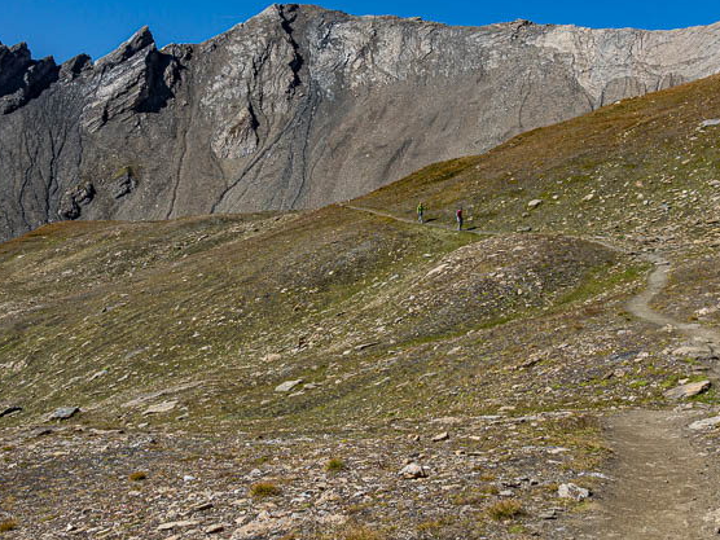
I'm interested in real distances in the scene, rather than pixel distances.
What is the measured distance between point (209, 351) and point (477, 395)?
68.5 feet

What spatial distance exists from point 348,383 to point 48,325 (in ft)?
119

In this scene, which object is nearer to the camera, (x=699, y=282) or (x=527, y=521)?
(x=527, y=521)

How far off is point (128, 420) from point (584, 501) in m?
22.8

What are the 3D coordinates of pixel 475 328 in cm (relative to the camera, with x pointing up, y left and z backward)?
(-300, -596, -3060)

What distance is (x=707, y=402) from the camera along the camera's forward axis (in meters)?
17.7

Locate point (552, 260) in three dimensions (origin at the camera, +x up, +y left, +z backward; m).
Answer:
(0.59, -11.83, -36.47)

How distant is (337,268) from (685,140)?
122 ft

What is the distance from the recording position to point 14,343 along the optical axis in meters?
48.6

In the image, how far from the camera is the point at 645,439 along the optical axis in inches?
615

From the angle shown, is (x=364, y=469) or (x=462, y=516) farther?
(x=364, y=469)

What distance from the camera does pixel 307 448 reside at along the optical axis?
18.1 m

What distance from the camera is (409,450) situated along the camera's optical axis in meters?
16.5

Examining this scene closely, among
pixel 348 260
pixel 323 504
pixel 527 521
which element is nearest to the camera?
pixel 527 521

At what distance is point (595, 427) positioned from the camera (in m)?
16.8

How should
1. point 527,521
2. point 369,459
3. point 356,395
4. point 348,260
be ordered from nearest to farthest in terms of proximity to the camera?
1. point 527,521
2. point 369,459
3. point 356,395
4. point 348,260

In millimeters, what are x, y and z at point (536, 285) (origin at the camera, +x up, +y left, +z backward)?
(-864, -10048, -33736)

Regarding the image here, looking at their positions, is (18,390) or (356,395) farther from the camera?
(18,390)

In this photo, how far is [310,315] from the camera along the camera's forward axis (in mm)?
38993

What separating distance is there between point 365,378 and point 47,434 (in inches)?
546

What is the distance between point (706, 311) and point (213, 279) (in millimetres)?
37379

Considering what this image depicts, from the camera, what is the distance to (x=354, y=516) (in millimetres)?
12106

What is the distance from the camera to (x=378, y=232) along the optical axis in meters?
51.1
